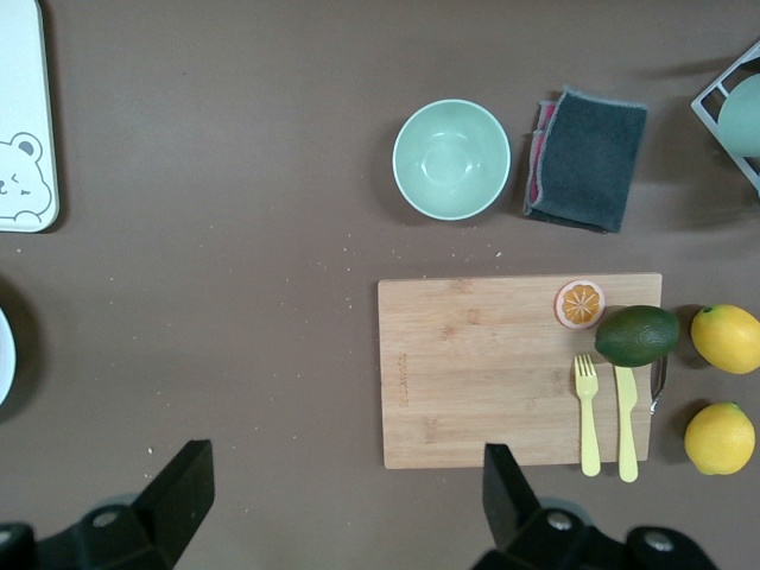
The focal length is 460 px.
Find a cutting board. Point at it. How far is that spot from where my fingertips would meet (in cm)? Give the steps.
Where the fingertips would meet: at (352, 454), depth: about 16.4 cm
Cutting board: at (499, 368), depth: about 54.6 cm
Ahead = object depth - fingertip depth = 54.6 - 16.4 = 38.2 cm
Right of the fingertips: about 14.9 cm
Down from the fingertips: about 3.7 cm
Distance = sqrt(ahead^2 + right^2 + down^2) = sqrt(38.2^2 + 14.9^2 + 3.7^2) = 41.2 cm
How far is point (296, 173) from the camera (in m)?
0.52
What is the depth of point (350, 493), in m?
0.59
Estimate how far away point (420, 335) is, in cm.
54.0
